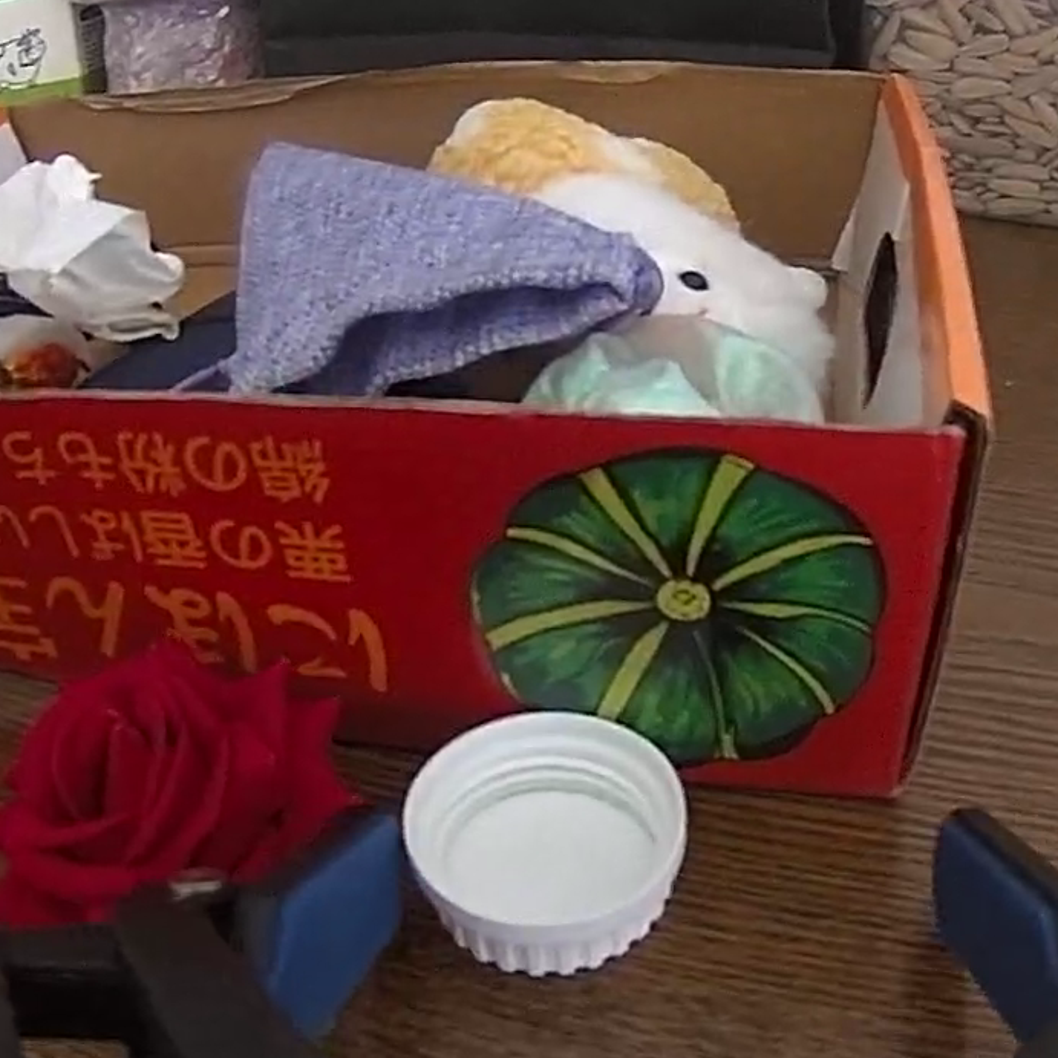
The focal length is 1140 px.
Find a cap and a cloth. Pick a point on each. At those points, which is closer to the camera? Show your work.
Cap: at (547, 824), depth: about 16.1 cm
Cloth: at (377, 277), depth: about 19.1 cm
Compare the depths: 16.1 < 19.1
Answer: cap
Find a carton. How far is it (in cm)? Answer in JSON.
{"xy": [726, 588], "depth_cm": 15.9}
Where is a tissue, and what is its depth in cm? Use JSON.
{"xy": [71, 250], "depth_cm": 22.6}
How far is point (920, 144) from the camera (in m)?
0.251
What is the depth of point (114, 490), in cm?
16.2
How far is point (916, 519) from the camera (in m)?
0.148
